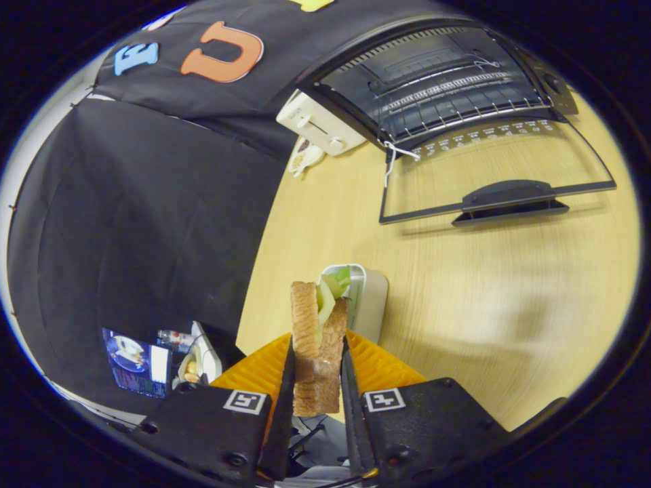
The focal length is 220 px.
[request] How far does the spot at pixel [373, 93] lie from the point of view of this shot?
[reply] 259 millimetres
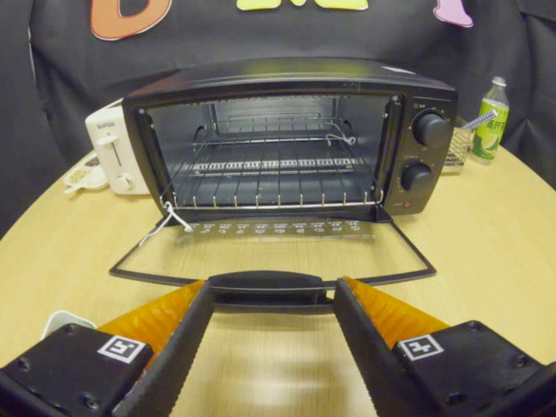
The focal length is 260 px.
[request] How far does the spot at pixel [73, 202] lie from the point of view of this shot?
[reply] 354 millimetres
